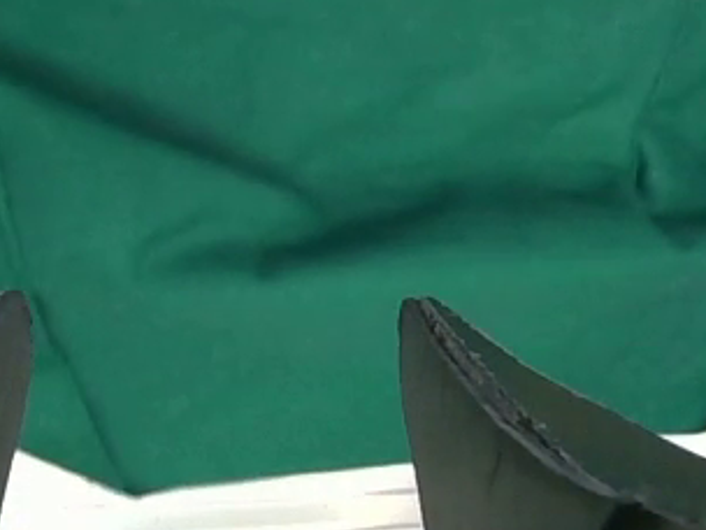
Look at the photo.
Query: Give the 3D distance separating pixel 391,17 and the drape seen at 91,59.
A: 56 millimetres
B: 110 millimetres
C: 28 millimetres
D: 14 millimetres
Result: B: 110 millimetres
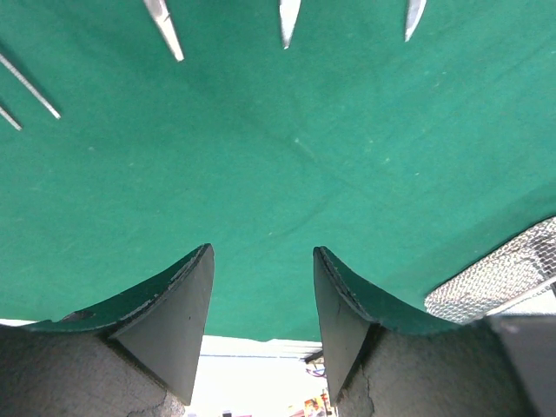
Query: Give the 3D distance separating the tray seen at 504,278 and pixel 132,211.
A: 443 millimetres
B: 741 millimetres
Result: A: 443 millimetres
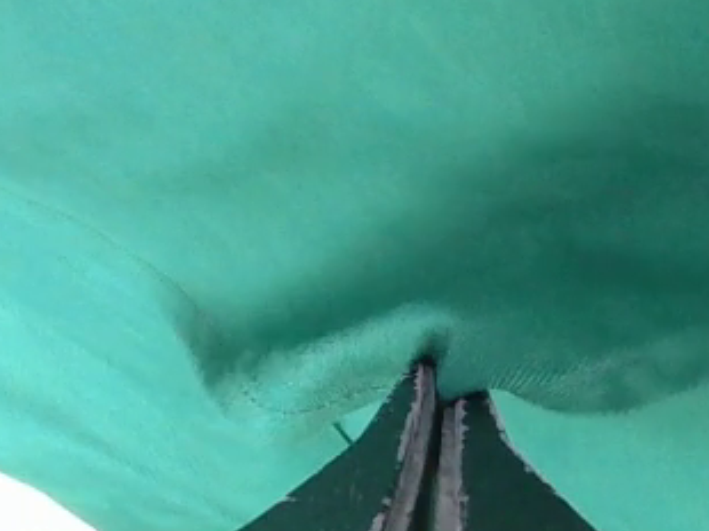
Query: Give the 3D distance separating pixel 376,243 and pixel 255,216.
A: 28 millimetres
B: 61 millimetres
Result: A: 28 millimetres
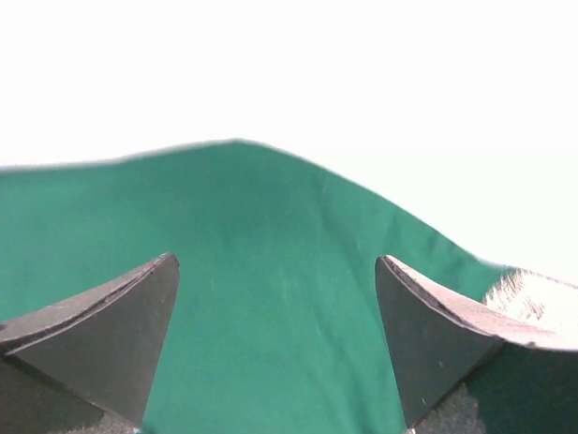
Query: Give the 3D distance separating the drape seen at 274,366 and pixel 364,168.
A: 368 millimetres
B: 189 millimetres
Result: B: 189 millimetres
